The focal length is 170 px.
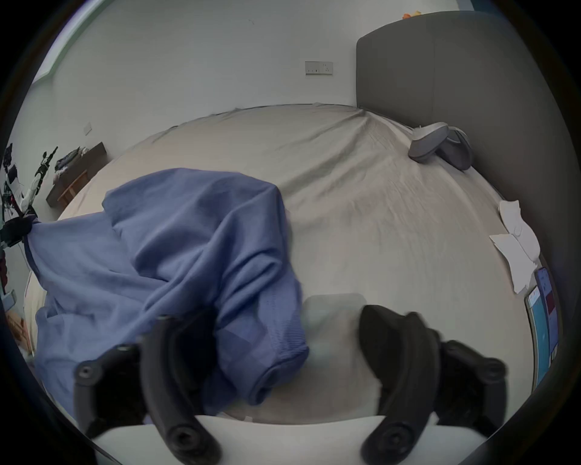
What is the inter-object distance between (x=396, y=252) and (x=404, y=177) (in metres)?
0.146

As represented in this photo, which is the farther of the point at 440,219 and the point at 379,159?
the point at 379,159

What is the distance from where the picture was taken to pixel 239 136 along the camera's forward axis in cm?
39.8

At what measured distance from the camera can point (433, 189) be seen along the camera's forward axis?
7.32 inches

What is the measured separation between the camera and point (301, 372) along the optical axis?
8.1cm

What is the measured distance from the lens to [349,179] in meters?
0.205

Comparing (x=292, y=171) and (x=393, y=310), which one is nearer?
(x=393, y=310)

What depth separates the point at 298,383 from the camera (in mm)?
76

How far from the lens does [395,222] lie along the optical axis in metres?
0.149

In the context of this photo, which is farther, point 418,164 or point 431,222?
point 418,164

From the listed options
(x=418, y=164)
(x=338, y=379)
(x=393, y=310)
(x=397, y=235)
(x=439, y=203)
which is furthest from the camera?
(x=418, y=164)

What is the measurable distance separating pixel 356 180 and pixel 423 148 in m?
0.188

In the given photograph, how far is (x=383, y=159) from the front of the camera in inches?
9.78

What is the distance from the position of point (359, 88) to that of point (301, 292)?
1.183 meters

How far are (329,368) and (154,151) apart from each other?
2.634 ft

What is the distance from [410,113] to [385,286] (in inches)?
26.48

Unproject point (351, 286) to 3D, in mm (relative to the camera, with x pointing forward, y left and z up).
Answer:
(112, -43, -38)

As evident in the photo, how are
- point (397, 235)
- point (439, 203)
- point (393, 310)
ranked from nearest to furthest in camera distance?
1. point (393, 310)
2. point (397, 235)
3. point (439, 203)

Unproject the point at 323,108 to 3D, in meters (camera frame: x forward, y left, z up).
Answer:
(0.688, -0.159, 0.606)

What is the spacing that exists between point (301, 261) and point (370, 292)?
0.056m

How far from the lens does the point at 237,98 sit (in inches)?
34.05

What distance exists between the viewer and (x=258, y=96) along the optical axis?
865 mm

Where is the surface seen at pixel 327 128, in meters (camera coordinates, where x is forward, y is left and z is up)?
(0.389, -0.097, 0.272)
